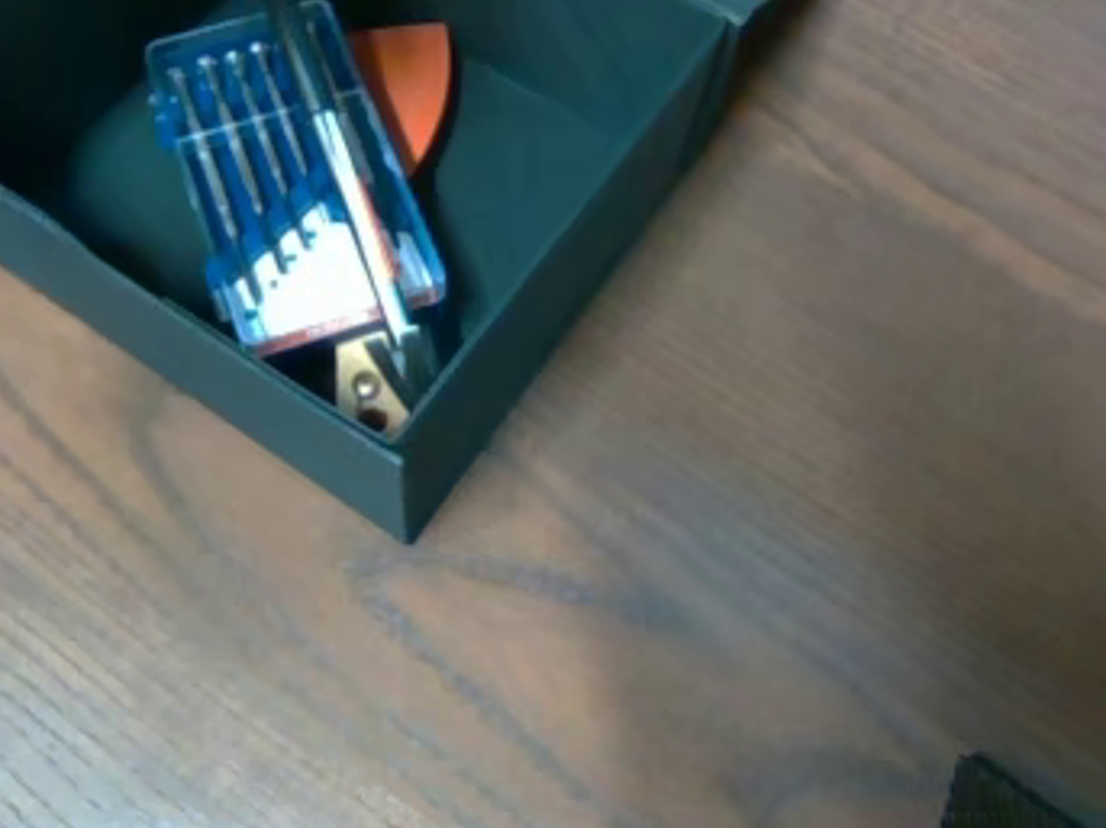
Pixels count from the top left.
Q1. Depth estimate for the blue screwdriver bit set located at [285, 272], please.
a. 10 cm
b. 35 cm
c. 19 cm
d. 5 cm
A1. b

